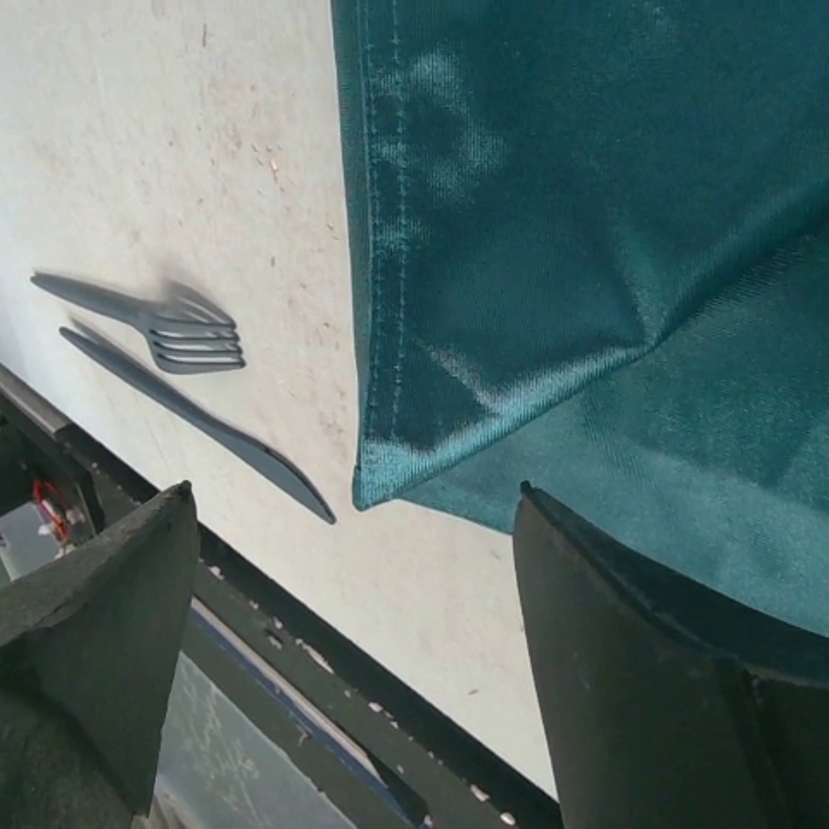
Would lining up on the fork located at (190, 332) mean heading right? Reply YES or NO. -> NO
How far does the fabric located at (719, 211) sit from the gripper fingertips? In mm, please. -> 83 millimetres
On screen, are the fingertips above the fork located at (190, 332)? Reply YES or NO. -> NO
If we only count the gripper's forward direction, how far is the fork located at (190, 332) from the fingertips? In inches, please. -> 4.2 inches
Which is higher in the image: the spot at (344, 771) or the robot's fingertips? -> the robot's fingertips
